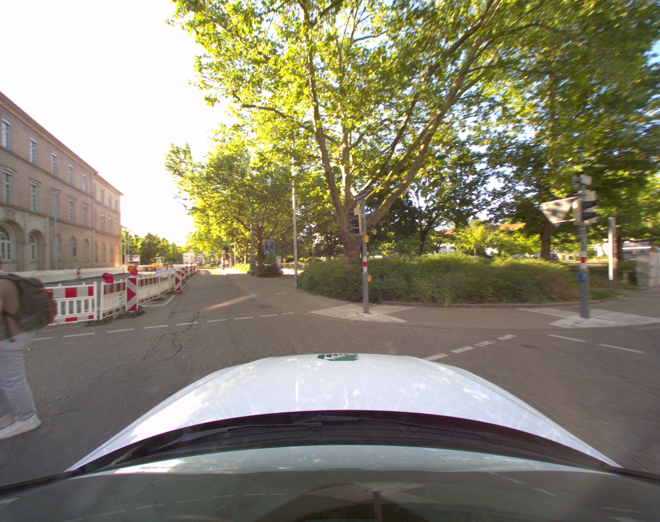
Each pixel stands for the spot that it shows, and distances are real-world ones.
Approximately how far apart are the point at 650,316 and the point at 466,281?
160 inches

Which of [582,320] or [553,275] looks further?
[553,275]

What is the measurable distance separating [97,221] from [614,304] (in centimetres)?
5002

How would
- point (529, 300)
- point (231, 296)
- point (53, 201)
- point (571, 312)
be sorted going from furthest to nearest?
point (53, 201)
point (231, 296)
point (529, 300)
point (571, 312)

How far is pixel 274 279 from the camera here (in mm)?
20567

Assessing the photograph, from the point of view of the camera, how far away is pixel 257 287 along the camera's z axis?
15114 millimetres

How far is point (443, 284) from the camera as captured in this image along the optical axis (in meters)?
8.16

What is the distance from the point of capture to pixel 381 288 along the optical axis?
8.56 m

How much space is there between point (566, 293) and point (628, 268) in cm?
912

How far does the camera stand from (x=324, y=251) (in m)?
61.7

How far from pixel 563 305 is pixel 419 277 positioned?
4209 mm

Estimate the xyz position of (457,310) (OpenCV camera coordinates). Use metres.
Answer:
(3.55, 1.44, 7.14)

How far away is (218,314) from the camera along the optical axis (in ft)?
25.2

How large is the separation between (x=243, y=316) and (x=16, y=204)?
85.2ft

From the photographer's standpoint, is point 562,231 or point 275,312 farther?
point 562,231

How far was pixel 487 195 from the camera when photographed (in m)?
15.9

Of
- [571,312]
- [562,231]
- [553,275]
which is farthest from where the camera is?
[562,231]

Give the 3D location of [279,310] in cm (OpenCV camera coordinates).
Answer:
(-186, 168, 833)

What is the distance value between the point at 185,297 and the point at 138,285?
404cm

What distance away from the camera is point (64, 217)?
2588cm

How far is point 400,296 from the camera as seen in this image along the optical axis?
832 centimetres

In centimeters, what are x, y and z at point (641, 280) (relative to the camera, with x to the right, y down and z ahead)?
(1330, 89, 1071)

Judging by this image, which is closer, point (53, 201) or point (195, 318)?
point (195, 318)
